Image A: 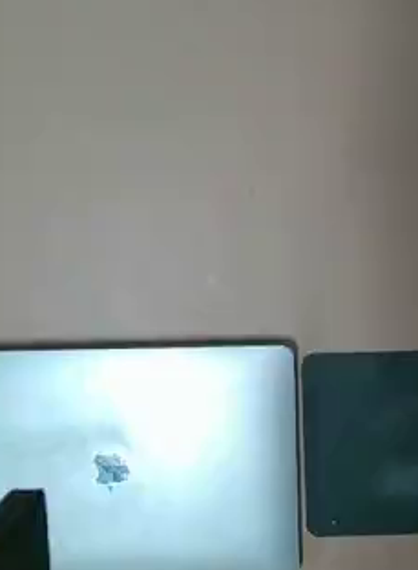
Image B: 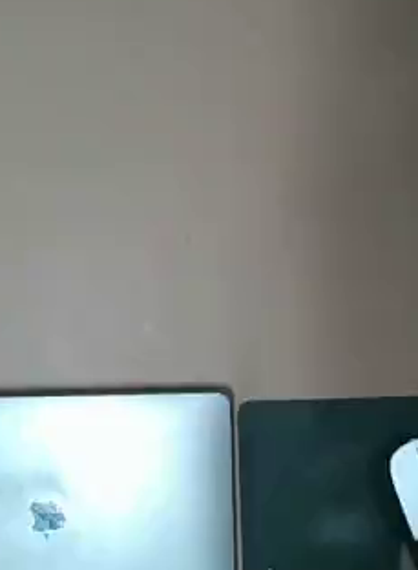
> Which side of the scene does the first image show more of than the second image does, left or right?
left
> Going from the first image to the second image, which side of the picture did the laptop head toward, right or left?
left
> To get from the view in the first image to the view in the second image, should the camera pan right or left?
right
